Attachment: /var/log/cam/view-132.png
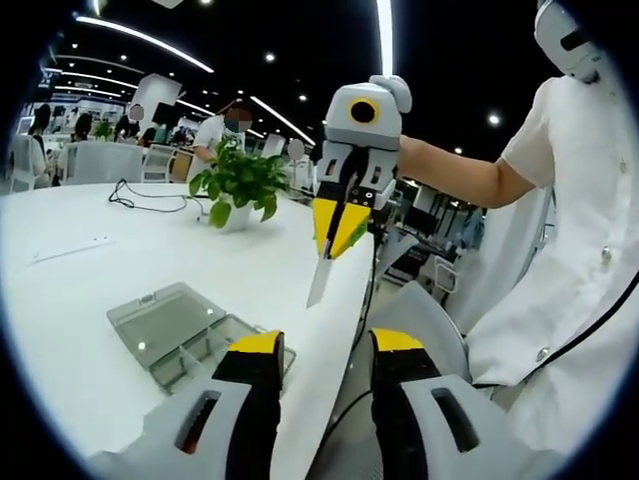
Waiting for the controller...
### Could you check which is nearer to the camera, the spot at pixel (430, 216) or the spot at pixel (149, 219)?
the spot at pixel (149, 219)

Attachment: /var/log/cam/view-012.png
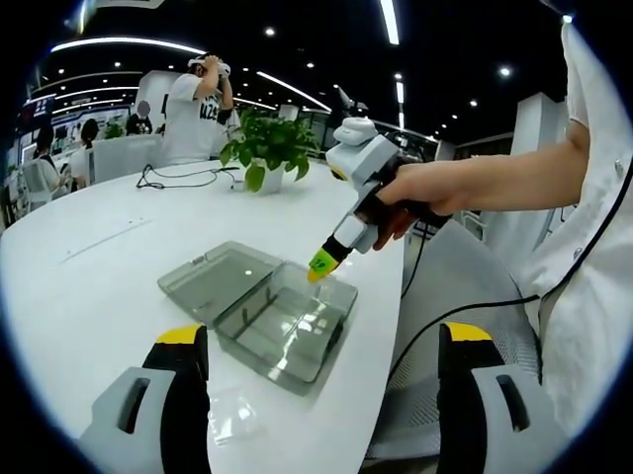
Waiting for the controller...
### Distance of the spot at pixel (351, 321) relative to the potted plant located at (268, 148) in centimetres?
56.4 cm

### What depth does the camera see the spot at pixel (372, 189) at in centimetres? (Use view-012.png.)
19.8 cm

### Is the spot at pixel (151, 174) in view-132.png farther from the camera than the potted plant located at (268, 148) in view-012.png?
yes

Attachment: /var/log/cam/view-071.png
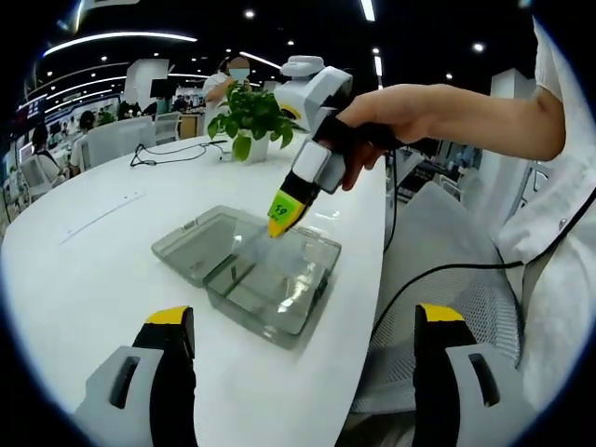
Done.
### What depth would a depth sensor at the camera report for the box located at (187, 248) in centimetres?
24.5 cm

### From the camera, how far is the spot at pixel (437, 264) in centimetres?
22.4 cm

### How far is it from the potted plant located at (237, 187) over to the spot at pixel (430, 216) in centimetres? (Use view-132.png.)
303.6 cm

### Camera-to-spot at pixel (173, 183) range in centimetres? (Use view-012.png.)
64.6 cm

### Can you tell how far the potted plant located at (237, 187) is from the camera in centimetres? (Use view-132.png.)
60.7 cm

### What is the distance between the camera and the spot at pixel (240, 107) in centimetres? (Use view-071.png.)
57.5 cm

